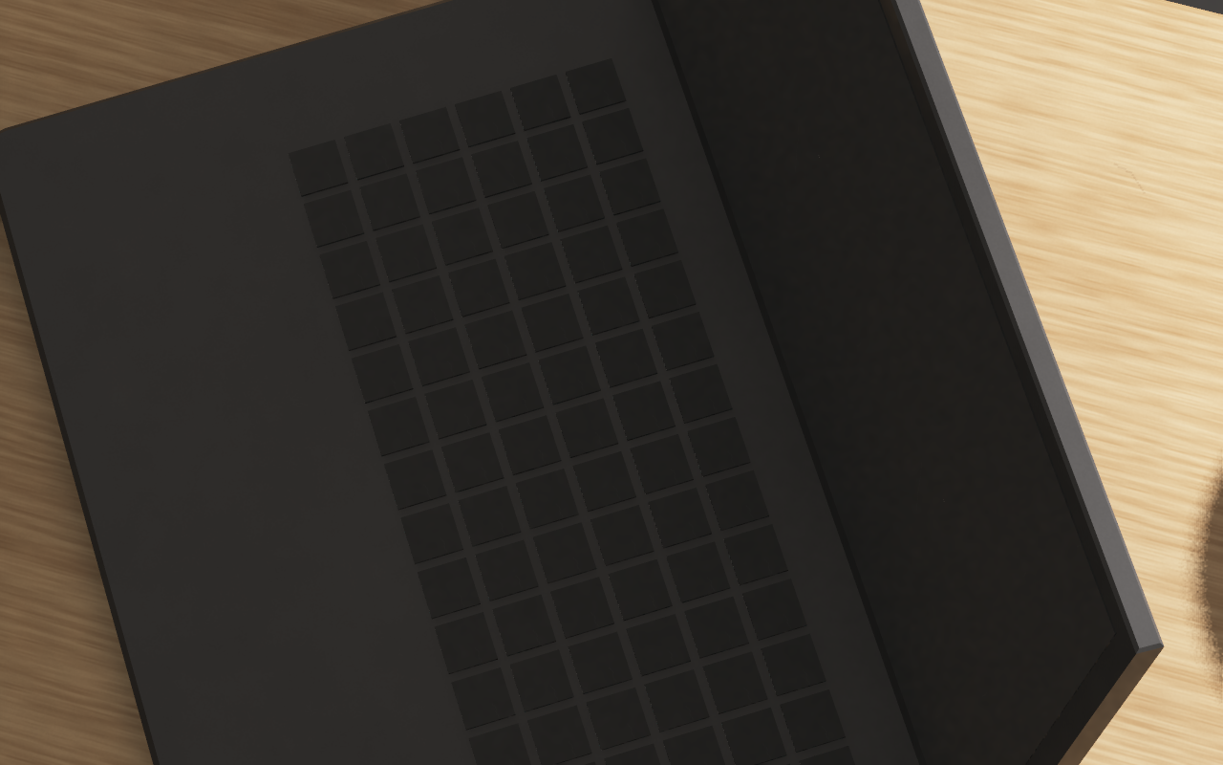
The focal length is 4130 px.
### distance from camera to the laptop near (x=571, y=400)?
4.3 feet

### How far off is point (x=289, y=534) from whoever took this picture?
4.3 feet

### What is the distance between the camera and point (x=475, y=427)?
4.3 feet

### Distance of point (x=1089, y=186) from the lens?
4.4 feet

